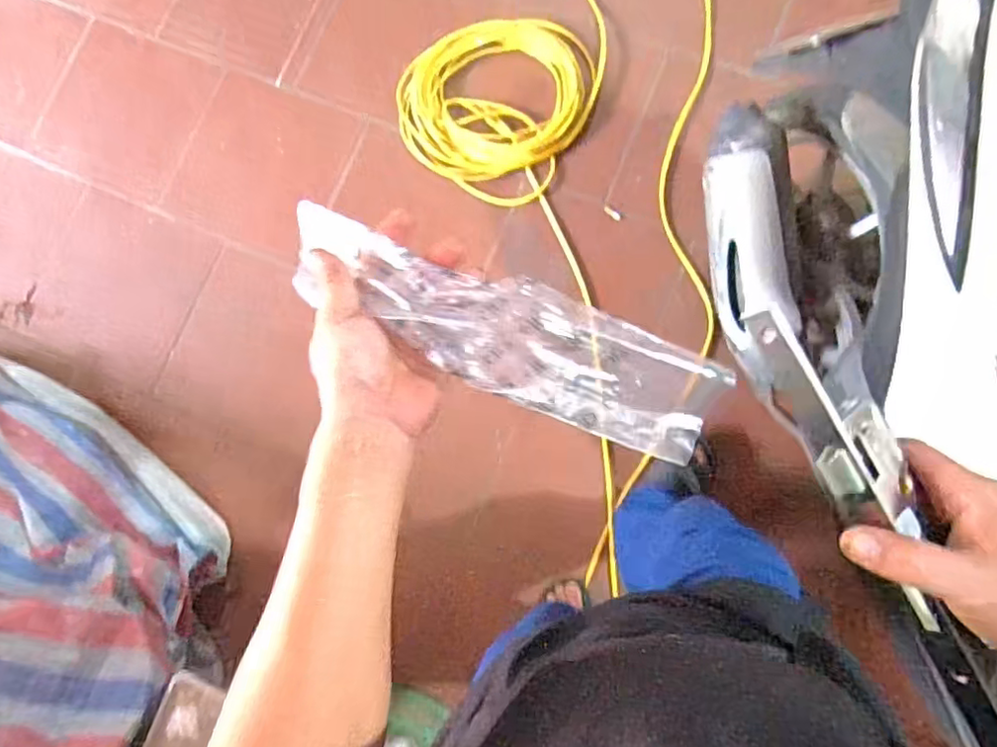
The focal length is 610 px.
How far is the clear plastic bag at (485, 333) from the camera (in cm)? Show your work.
Endpoints: (300, 249), (707, 413)
Actual span: about 28.4 cm
Span in the image = sqrt((707 - 300)^2 + (413 - 249)^2) = 439 px
Distance from the camera = focal length * actual span / span in the image = 610 * 28.4 / 439 = 39.5 cm
